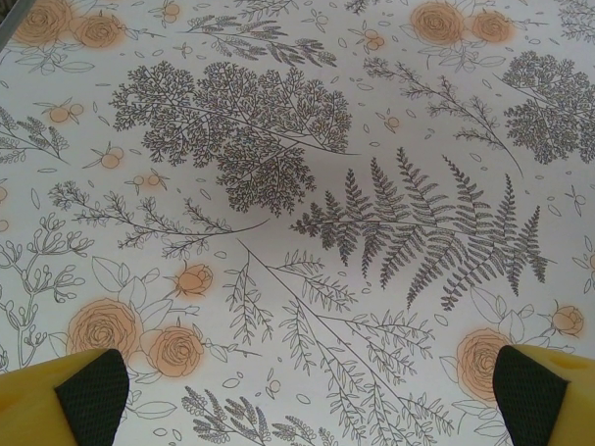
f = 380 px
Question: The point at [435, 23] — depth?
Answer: 28.1 cm

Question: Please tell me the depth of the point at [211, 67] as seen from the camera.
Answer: 26.1 cm

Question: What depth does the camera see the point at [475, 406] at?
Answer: 20.7 cm

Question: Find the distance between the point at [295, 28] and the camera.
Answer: 27.3 cm

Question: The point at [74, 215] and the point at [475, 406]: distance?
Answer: 25.5 cm

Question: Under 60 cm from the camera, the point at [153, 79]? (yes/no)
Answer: yes

